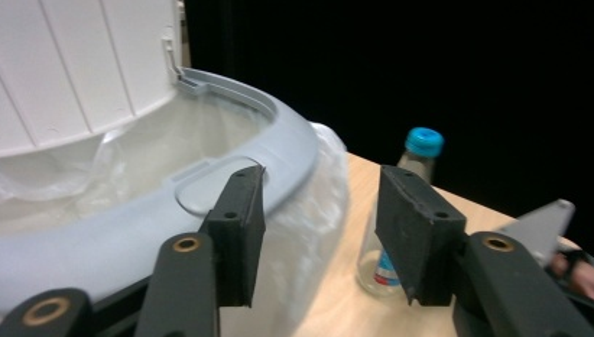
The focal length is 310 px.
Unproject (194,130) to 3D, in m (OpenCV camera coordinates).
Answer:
(-0.089, -0.033, 0.272)

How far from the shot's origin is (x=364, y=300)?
14.78 inches

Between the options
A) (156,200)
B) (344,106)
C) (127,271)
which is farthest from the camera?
(344,106)

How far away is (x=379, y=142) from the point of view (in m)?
1.068

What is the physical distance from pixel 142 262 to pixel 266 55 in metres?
1.234

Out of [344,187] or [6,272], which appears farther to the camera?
[344,187]

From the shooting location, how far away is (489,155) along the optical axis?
867 mm

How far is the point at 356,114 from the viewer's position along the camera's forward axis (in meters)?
1.078

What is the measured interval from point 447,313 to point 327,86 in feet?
2.856

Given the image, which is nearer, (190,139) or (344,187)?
(344,187)

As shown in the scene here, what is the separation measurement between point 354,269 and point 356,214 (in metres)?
0.108

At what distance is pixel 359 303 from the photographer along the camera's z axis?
37.1 cm

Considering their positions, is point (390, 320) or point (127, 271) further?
point (390, 320)

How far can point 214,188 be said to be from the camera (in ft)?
0.399

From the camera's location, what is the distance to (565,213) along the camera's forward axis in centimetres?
25.8

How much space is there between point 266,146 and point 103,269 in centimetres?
8.9

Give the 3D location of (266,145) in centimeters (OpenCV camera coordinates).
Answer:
(-1.6, -1.2, 16.2)

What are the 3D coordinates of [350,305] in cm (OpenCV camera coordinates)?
(6.3, 16.1, 36.8)

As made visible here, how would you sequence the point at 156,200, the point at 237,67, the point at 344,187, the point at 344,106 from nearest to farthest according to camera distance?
the point at 156,200, the point at 344,187, the point at 344,106, the point at 237,67

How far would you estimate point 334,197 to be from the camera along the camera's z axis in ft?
0.582

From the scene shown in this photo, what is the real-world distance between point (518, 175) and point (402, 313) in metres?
0.694

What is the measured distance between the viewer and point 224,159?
0.139m

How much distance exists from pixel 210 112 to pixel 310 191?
142 mm
